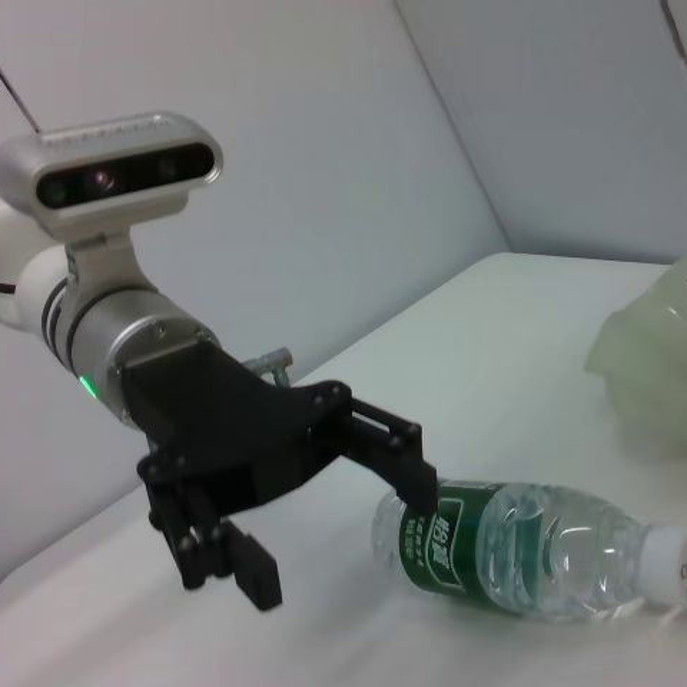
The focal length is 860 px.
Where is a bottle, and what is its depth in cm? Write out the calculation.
Location: (548, 550)
Edge pixels: (537, 618), (547, 485)
Span in pixels = √((547 − 537)² + (618 − 485)²) = 133 px
Real span ≈ 6.0 cm
Depth = focal length × real span ÷ span in pixels = 860 × 6.0 ÷ 133 = 38.8 cm
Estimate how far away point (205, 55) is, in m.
0.801
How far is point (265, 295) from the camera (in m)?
0.878
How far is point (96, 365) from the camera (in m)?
0.389
